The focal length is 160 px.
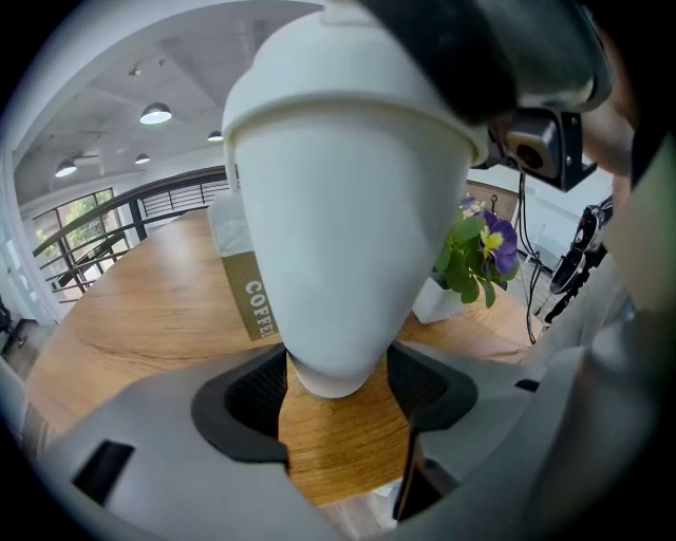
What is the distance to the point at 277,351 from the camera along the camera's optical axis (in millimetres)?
75

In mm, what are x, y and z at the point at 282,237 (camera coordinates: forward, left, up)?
(38, 13, 8)

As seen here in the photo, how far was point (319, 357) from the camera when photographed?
2.63 inches

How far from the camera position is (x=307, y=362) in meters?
0.07

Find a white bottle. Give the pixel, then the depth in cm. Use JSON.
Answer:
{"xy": [339, 201], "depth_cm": 3.0}

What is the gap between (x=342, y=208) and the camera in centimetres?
3.1

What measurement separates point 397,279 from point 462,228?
0.12 meters

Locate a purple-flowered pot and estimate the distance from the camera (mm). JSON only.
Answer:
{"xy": [479, 250], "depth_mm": 109}

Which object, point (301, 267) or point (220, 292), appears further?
point (220, 292)

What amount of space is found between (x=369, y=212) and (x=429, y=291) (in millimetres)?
173

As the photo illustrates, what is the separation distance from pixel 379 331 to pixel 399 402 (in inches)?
2.15

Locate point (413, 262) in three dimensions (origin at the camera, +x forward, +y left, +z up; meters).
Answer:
(0.041, -0.021, 0.002)

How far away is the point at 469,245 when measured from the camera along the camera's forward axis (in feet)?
0.39

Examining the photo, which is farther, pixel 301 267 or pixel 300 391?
pixel 300 391

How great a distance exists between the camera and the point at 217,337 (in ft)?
0.50

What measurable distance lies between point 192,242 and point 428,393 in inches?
21.24

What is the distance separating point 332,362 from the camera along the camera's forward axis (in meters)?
0.07

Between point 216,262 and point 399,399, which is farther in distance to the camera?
point 216,262

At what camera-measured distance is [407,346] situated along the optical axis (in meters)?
0.07
